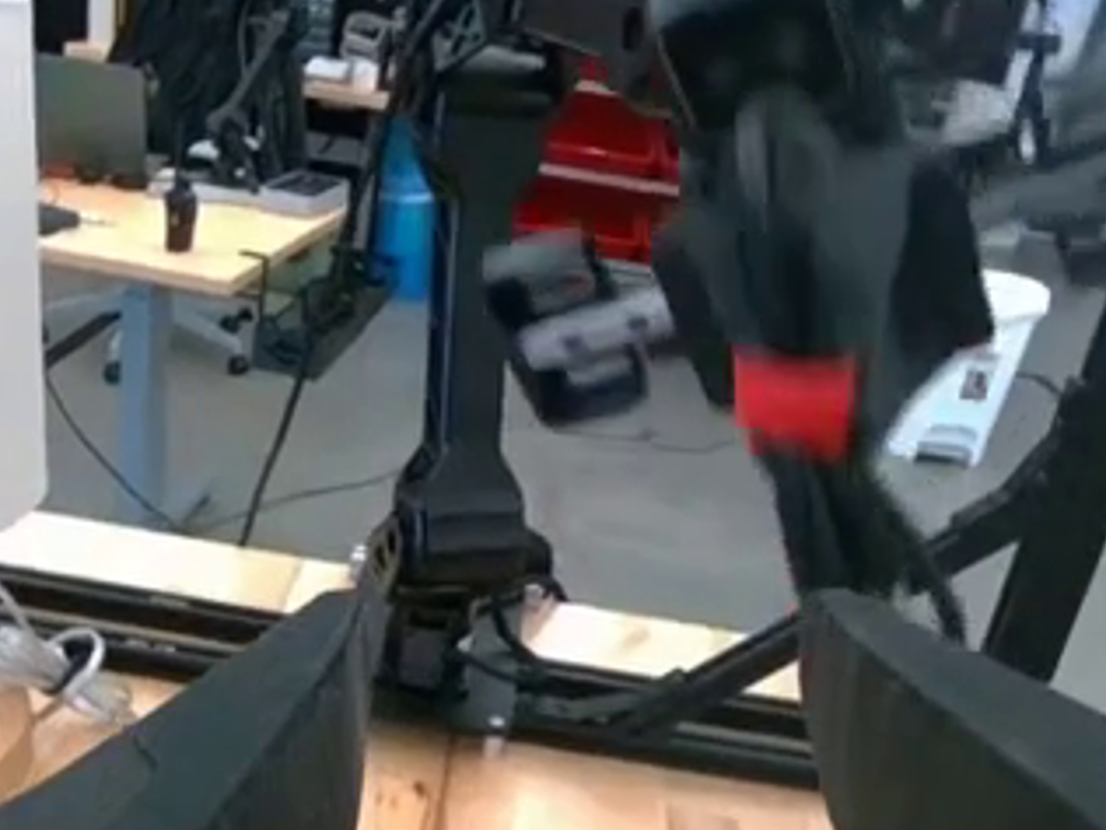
true width of the red strap: 2.6 centimeters
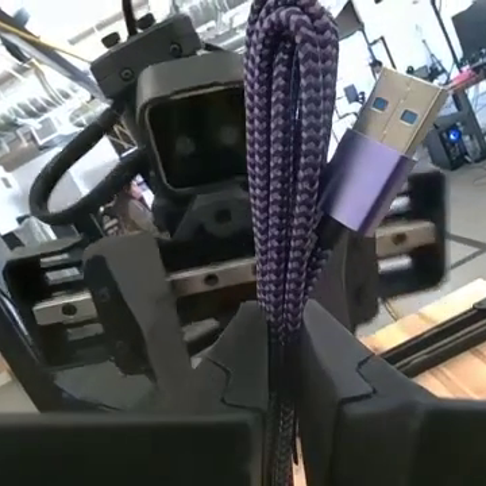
true width of the USB plug at 371,164: 1.5 centimeters
